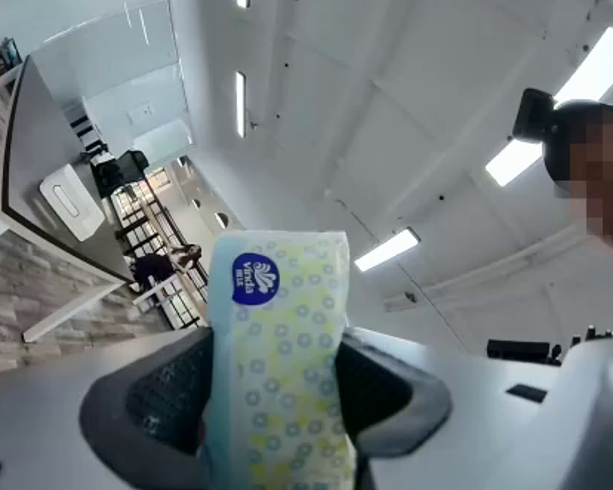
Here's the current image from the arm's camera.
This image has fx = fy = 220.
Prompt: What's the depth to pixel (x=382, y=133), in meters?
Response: 2.688

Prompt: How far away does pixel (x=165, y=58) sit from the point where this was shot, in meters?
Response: 2.279

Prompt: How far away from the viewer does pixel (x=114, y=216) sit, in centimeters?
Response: 335.3

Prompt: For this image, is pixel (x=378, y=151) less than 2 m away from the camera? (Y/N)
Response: N

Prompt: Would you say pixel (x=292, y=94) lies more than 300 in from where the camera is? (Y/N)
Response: N

